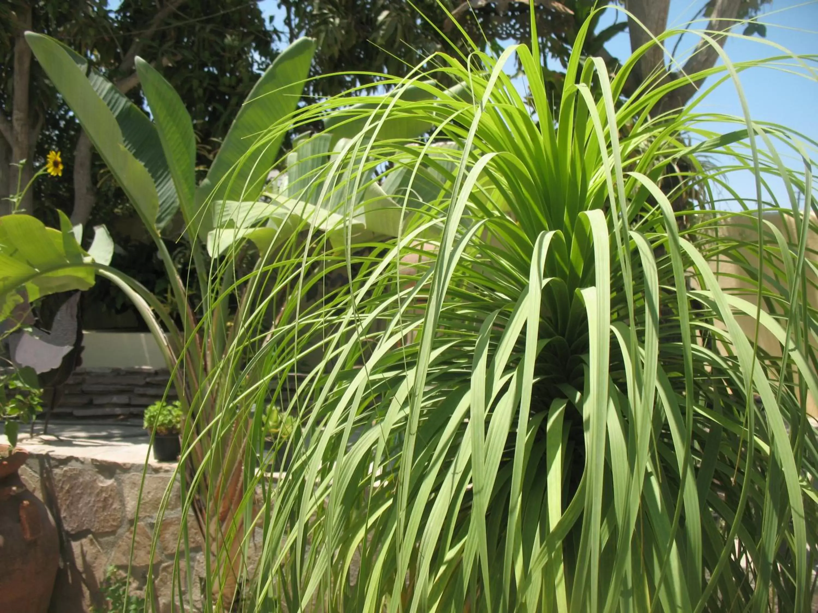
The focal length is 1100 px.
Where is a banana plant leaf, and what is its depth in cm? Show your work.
Location: (250, 131)
Edge pixels: (200, 234), (306, 38)
Apparent span = sqrt((306 - 200)^2 + (234 - 38)^2) = 223 px
Physical span: about 99.1 cm
Depth = focal length * physical span / apparent span = 1100 * 99.1 / 223 = 488.8 cm
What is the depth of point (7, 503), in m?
5.523
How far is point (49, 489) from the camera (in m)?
6.019
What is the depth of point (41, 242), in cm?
481.6
